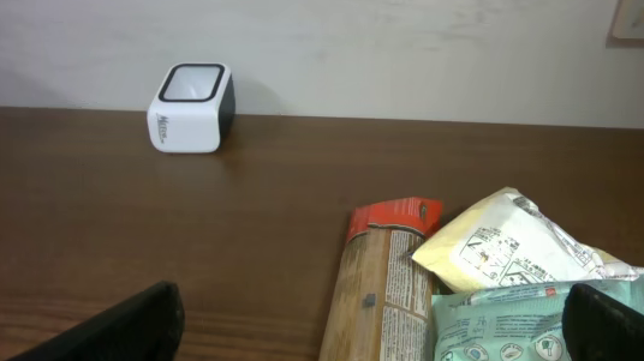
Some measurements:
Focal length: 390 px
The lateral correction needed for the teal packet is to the right.
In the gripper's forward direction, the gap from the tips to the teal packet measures 90 millimeters.
